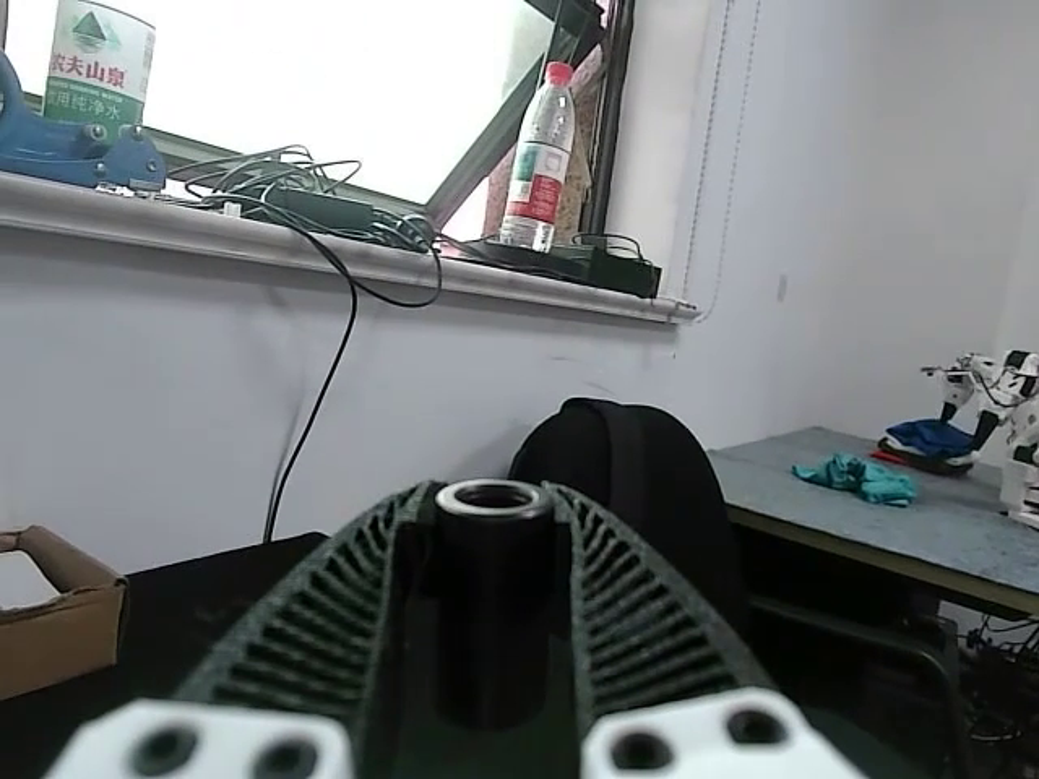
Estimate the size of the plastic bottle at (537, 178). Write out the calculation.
True size ≈ 20.2 cm
Edge pixels: (523, 246), (562, 63)
Size in the image = √((562 - 523)² + (246 - 63)²) = 187 px
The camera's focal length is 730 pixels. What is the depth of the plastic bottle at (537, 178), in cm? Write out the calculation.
Distance = focal length · true size / size in the image = 730 · 20.2 / 187 = 78.9 cm
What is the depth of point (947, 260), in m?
1.829
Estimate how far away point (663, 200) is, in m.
1.130
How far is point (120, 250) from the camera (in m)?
0.514
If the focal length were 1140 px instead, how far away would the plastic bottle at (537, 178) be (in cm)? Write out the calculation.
Distance = focal length · true size / size in the image = 1140 · 20.2 / 187 = 123.1 cm
